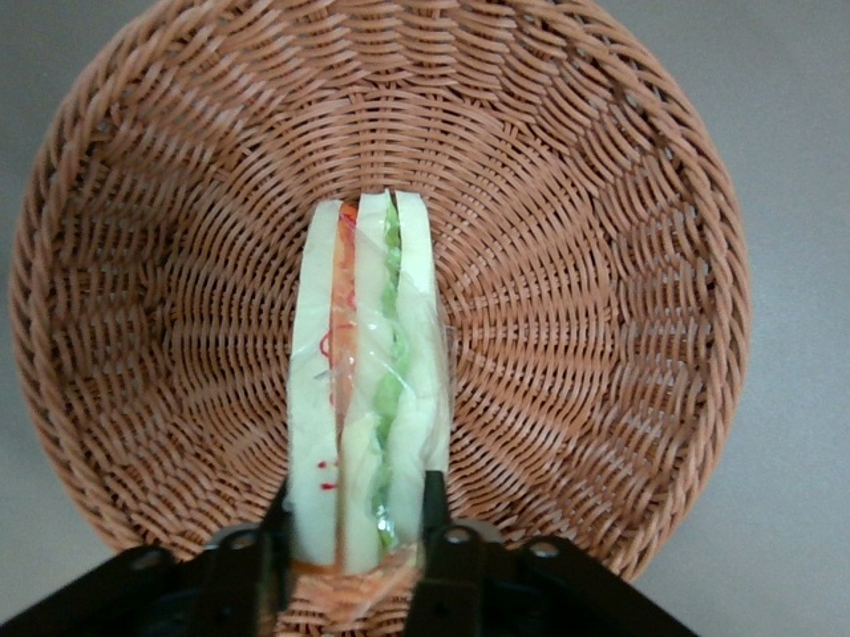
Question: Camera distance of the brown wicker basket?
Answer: 23.6 cm

